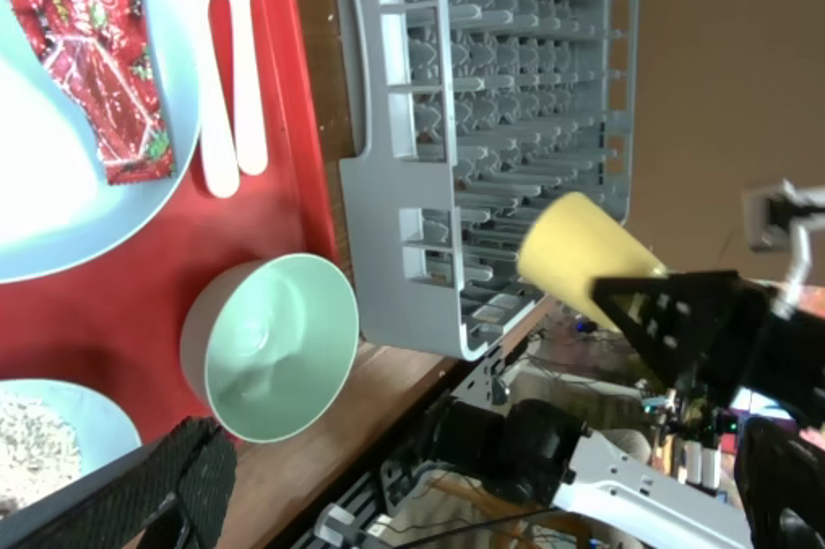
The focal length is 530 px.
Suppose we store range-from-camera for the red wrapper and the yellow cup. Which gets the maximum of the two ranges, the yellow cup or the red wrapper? the yellow cup
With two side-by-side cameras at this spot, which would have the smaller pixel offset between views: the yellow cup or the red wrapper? the yellow cup
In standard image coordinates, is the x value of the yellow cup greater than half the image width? yes
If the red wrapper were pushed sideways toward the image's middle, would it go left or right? right
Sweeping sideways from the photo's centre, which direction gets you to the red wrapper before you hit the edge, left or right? left
